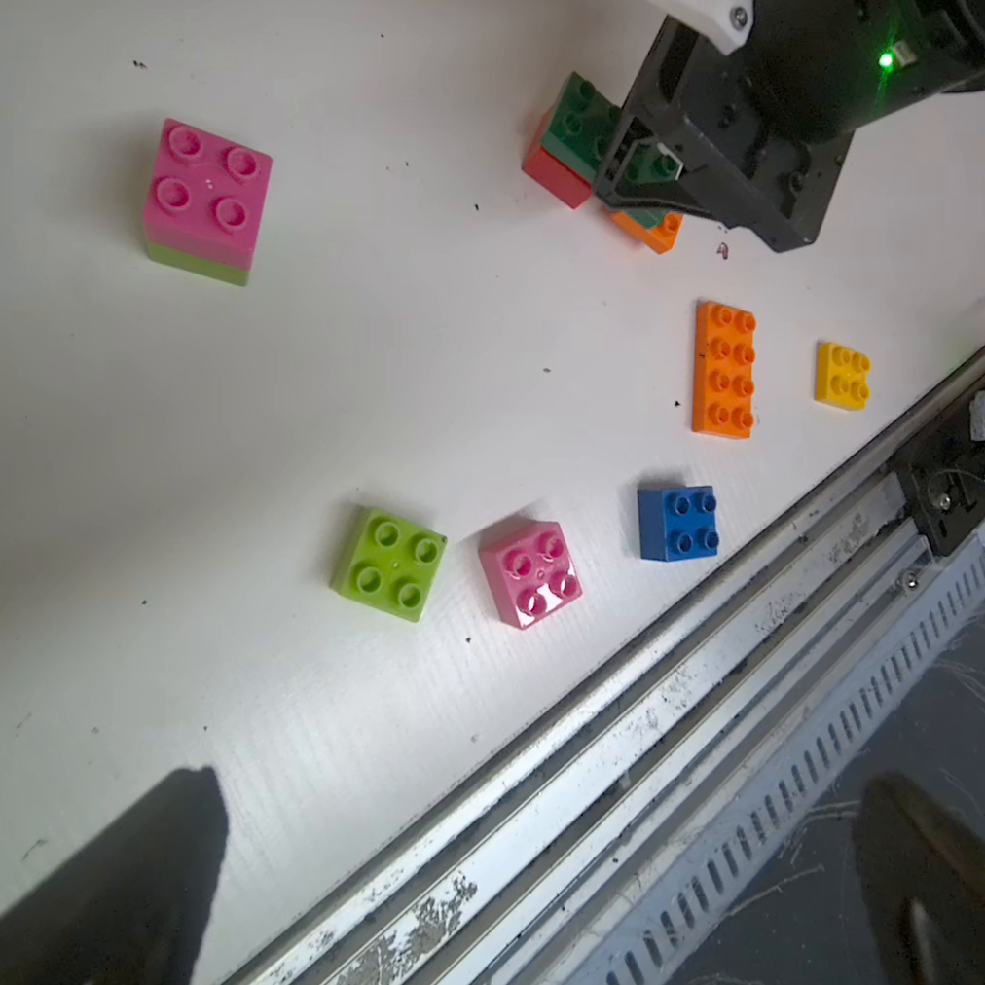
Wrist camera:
Which way could the small orange brick at pixel (727, 329) slide in the image and risk hitting the pink brick at pixel (532, 576), right or left?

left

Interpolating halfway from the pink brick at pixel (532, 576) toward the small orange brick at pixel (727, 329), is the new point to the left or right of where you started?

right

